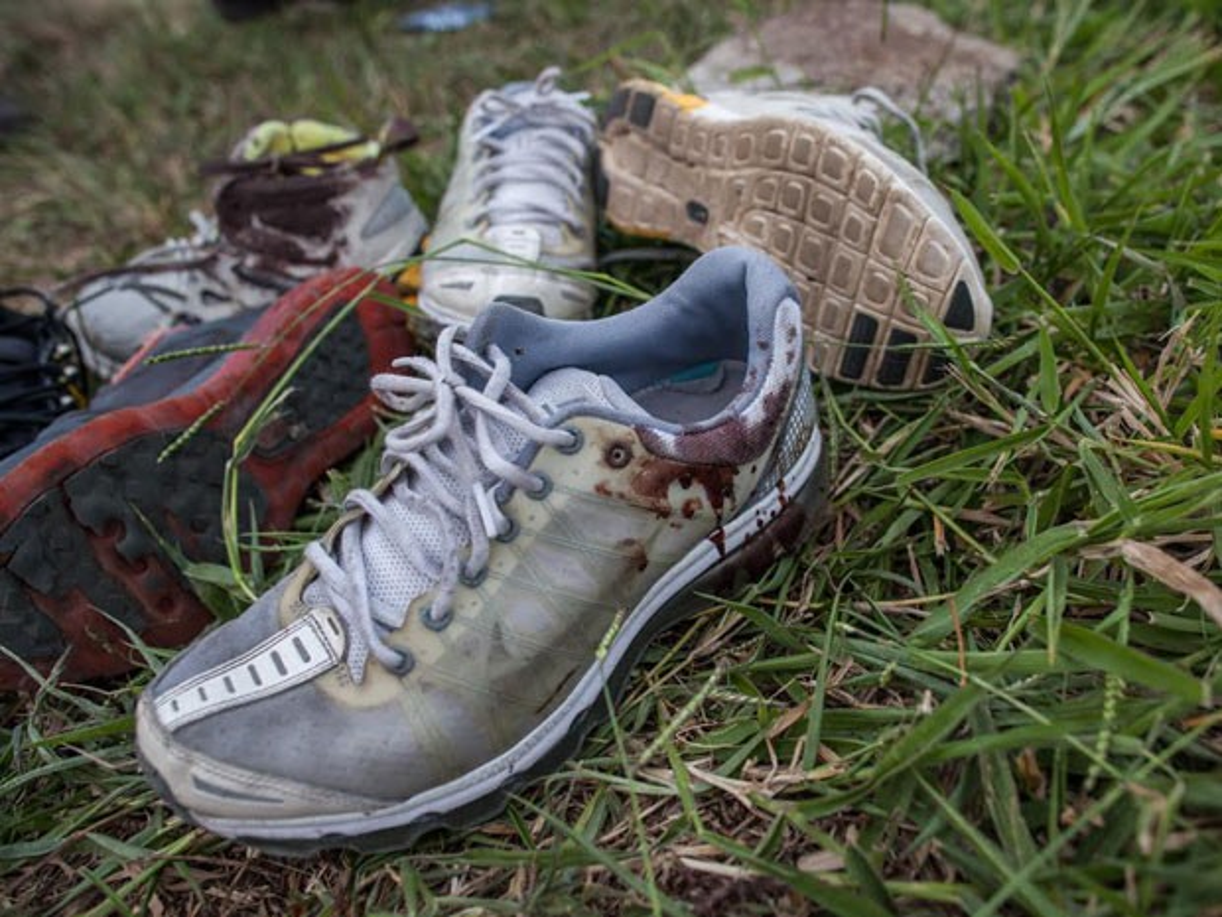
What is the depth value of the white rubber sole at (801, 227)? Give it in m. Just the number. 0.863
